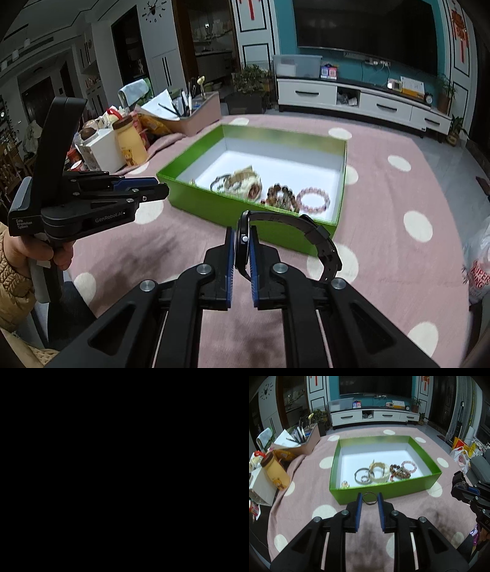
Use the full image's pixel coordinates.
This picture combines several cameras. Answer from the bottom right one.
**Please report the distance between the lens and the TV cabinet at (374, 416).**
162.3 cm

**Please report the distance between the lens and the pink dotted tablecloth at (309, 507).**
20.1 cm

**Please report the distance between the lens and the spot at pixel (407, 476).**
26.1 cm

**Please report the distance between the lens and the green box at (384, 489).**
18.5 cm

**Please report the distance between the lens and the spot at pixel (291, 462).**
29.9 cm

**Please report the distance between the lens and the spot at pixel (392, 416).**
168.4 cm

